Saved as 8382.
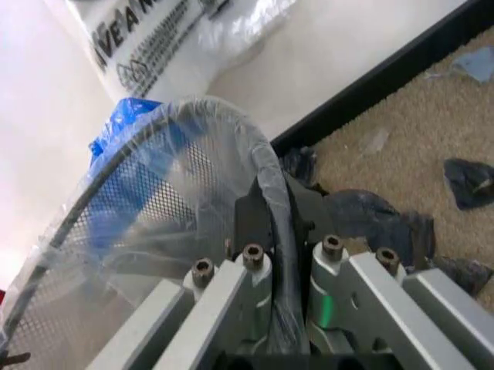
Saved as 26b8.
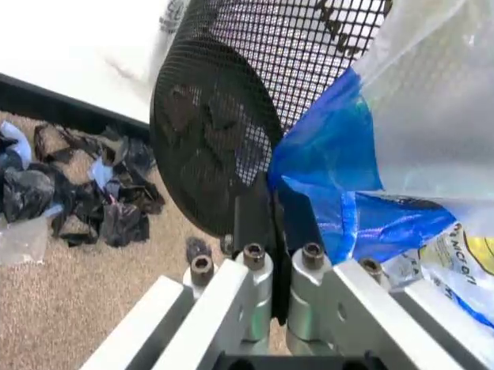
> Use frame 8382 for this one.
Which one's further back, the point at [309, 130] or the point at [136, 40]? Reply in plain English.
The point at [309, 130] is further.
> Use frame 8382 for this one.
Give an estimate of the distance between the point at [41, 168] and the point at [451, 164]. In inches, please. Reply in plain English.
It comes to 25.6 inches.
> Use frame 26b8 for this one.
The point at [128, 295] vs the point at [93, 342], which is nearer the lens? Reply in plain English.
That would be the point at [93, 342].
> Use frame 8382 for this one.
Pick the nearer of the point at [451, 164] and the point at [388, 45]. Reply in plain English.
The point at [451, 164], it seems.
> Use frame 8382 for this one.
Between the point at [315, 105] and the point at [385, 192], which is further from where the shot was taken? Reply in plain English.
The point at [315, 105] sits farther back.
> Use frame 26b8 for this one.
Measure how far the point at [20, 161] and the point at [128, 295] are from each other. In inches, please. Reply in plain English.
8.2 inches or so.
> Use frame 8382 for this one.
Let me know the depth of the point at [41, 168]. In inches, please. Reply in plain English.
It's roughly 18.0 inches from the lens.
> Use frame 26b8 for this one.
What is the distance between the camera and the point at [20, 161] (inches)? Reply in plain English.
13.9 inches.
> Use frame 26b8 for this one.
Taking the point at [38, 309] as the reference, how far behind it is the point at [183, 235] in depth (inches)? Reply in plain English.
About 7.7 inches.
